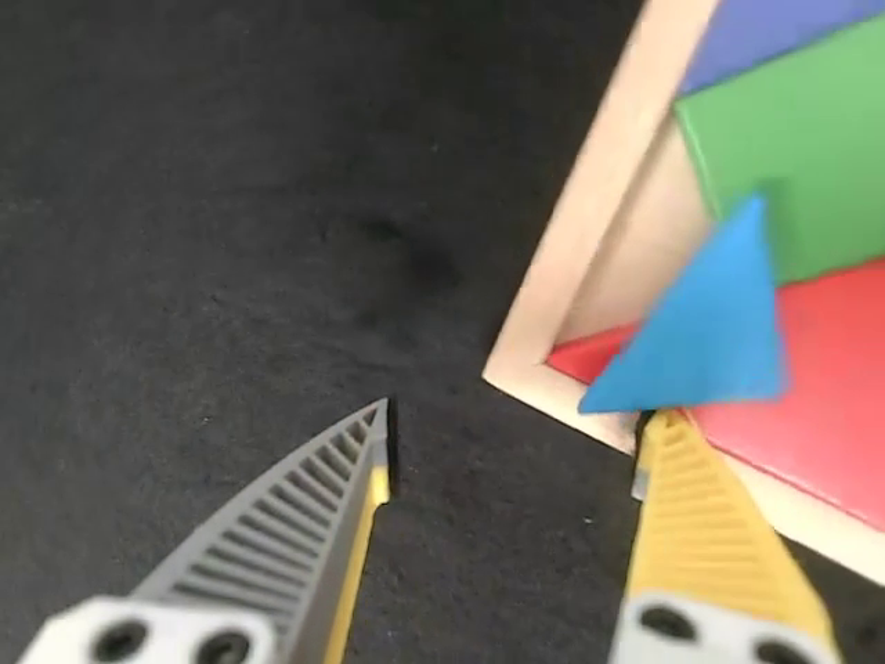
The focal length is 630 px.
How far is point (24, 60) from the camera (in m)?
0.151
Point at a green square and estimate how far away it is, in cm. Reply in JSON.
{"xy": [791, 130], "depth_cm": 10.6}
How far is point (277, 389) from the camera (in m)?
0.152
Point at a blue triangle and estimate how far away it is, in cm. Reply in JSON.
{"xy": [708, 345], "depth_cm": 11.6}
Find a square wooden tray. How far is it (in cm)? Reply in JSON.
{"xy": [631, 217], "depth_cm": 12.3}
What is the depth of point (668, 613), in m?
0.074
